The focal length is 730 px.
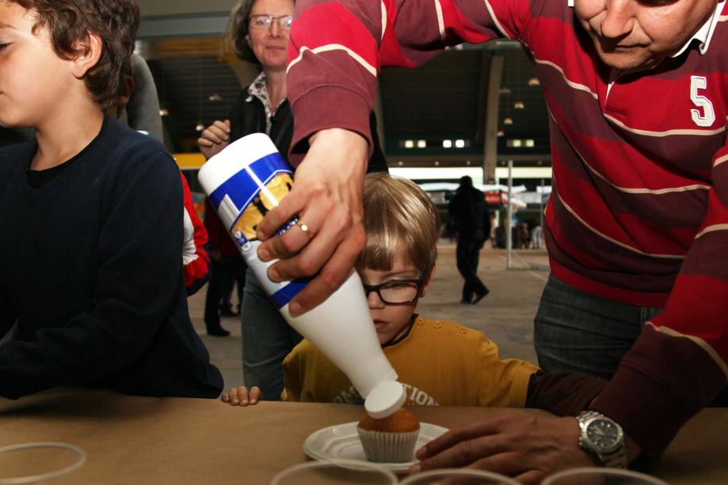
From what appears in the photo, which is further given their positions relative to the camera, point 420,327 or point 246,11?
point 246,11

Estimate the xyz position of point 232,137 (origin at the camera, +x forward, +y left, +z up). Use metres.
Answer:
(2.49, 0.44, 0.35)

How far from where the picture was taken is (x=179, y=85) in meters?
7.18

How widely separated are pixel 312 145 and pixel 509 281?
9048 mm

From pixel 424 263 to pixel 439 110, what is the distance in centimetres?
980

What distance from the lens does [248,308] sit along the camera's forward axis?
7.46ft

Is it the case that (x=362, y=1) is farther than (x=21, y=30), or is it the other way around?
(x=21, y=30)

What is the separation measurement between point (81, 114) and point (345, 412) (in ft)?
2.66

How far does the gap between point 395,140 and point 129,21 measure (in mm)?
10463

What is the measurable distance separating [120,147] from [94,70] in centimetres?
17

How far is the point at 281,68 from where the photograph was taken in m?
2.39

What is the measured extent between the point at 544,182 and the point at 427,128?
2424 millimetres

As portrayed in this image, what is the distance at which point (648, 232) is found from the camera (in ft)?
4.36

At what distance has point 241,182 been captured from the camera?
0.84 metres

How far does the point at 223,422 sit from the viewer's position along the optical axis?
1.15 m

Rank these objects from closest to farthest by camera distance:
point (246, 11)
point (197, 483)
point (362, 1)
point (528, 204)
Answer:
point (197, 483)
point (362, 1)
point (246, 11)
point (528, 204)

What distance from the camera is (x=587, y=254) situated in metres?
1.48

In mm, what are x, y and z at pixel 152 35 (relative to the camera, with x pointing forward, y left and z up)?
(4459, 1249, 1220)

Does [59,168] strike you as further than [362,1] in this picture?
Yes

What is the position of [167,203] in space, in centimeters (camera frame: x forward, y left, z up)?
(143, 37, 7)

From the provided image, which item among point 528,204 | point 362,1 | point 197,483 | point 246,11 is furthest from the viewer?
point 528,204

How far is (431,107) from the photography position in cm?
1122

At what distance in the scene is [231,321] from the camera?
6.84m
